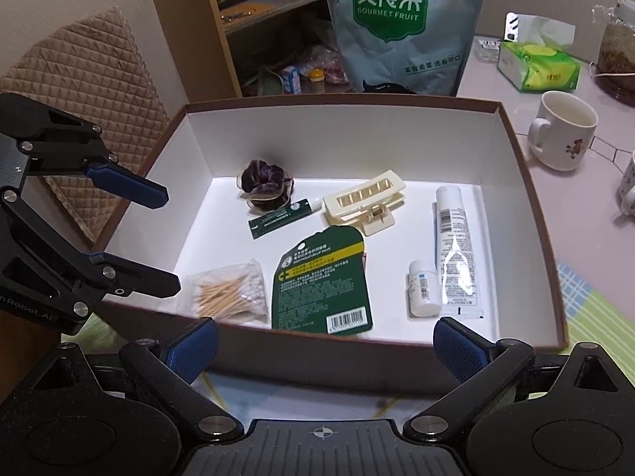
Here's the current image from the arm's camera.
Input: If this photo were turned upside down, which would then appear higher in it: the purple scrunchie or the small white bottle at pixel (423, 289)?
Output: the small white bottle
Input: To put a marker next to the dark green lip-salve card at pixel (321, 286) on the side nearest the small white bottle at pixel (423, 289), should it go on the left or right of the dark green lip-salve card at pixel (321, 286) in the photo?
Output: right
Input: If the image is cropped to the columns between its left edge and the small white bottle at pixel (423, 289)'s center, is the dark green lip-salve card at pixel (321, 286)'s center inside the crop?
Output: yes
Input: After a horizontal mirror of the image, is the long white tube at pixel (457, 257) found to the right or left of the slim green tube at pixel (283, 219)?
Output: left
